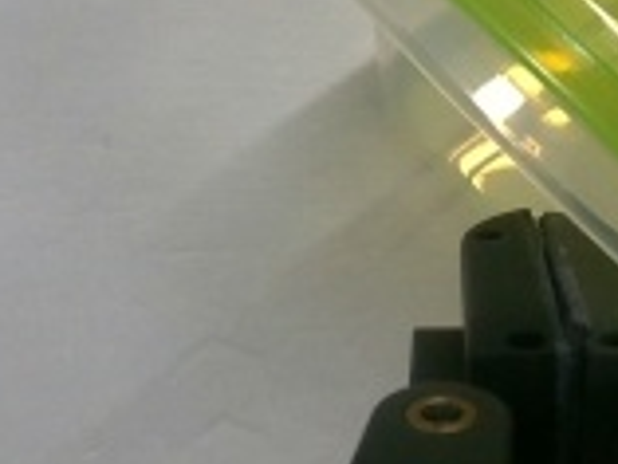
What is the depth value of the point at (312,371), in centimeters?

11.5

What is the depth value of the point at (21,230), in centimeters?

12.3

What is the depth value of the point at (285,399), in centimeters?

11.4

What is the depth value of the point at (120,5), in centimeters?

14.1

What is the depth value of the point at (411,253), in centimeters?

12.4

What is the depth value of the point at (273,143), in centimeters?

13.1

